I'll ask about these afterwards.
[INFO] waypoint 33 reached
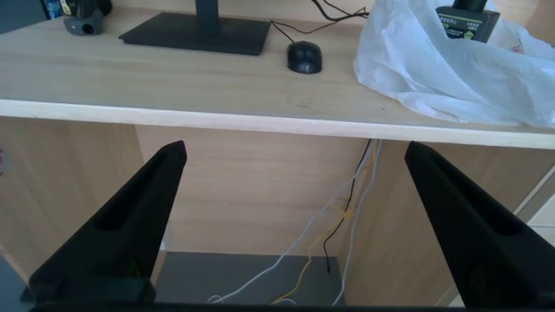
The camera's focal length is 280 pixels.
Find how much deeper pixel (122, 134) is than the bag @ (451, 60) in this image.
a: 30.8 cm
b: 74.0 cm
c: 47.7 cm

c

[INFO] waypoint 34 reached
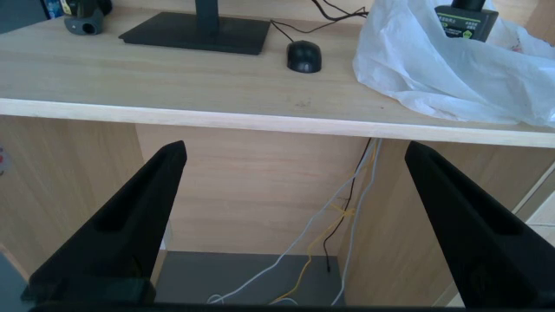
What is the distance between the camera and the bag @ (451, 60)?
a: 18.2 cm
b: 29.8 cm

b

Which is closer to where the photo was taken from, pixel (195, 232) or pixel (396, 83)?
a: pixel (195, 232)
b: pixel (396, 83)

b

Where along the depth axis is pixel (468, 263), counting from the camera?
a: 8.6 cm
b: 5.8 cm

a

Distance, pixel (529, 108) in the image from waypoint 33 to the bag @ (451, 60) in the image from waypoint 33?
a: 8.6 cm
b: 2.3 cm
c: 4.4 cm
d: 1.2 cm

a

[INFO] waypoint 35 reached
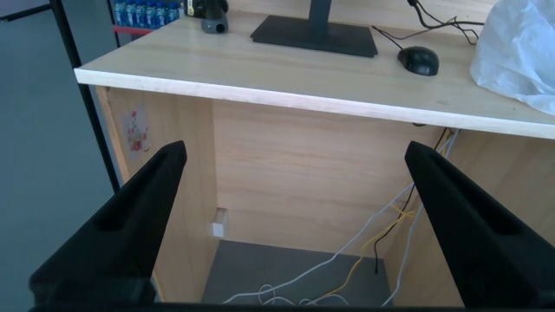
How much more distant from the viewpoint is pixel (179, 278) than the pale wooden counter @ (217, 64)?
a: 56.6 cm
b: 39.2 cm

b

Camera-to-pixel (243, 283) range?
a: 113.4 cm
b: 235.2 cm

a

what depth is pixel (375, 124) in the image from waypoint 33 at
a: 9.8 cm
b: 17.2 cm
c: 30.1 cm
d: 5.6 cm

c

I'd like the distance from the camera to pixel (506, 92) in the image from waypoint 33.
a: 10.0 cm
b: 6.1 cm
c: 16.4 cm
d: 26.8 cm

d

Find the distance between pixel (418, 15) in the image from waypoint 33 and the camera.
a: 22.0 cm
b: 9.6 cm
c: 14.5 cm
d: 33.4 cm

d

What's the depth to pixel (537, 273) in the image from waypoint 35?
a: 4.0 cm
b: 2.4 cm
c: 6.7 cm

c

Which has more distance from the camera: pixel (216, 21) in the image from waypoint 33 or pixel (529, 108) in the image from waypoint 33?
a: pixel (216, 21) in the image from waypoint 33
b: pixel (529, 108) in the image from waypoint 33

a

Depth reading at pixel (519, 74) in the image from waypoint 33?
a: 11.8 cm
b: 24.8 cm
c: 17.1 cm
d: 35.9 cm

b

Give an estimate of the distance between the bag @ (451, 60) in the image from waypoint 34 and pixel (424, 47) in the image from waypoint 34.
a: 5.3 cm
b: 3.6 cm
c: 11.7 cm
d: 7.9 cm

b

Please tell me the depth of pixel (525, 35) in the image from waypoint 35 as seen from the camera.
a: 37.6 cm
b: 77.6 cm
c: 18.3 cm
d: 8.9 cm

a

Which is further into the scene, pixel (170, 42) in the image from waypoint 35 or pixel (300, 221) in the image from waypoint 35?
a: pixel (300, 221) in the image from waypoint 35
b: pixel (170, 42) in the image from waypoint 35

a

